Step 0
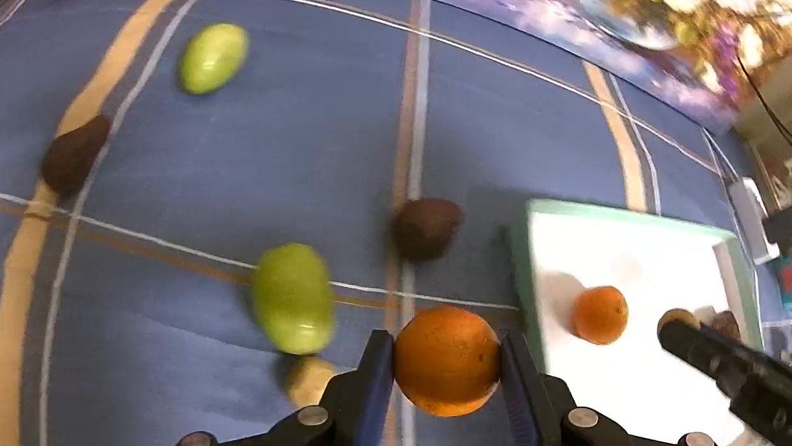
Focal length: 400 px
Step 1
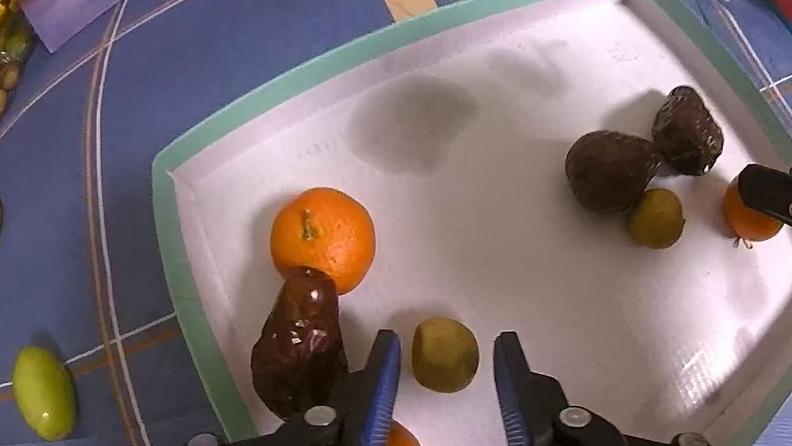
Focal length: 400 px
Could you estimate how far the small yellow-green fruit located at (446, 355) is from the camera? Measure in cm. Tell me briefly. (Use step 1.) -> Depth: 12.3 cm.
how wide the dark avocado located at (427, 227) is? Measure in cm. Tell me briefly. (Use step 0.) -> About 3.9 cm, judging by the image.
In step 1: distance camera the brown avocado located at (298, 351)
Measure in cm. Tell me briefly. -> Maybe 10.9 cm.
